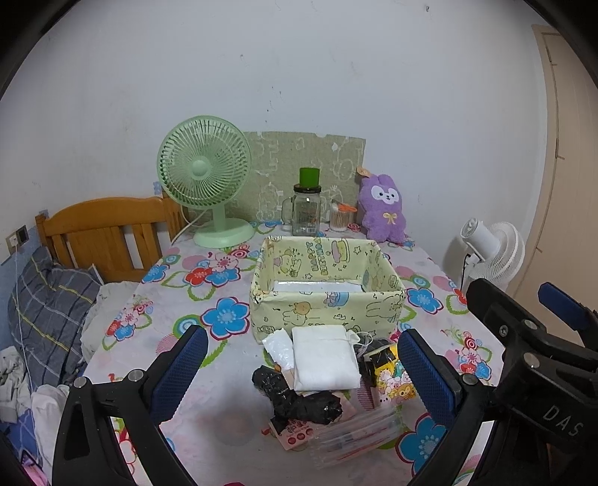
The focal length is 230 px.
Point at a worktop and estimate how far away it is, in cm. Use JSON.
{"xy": [179, 295], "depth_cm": 38.7}
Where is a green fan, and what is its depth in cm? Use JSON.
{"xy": [206, 176], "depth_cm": 42.7}
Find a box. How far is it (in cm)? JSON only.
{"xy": [328, 310], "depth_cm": 27.4}
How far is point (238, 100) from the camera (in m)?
0.53
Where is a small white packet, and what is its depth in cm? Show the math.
Location: (279, 348)
Endpoints: (272, 359), (293, 346)
Apparent size = √((293 − 272)² + (359 − 346)²) = 25 px
Real size ≈ 2.8 cm
Depth = focal length × real size / apparent size = 230 × 2.8 / 25 = 25.8 cm
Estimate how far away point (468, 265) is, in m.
0.69
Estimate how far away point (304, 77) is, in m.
0.51
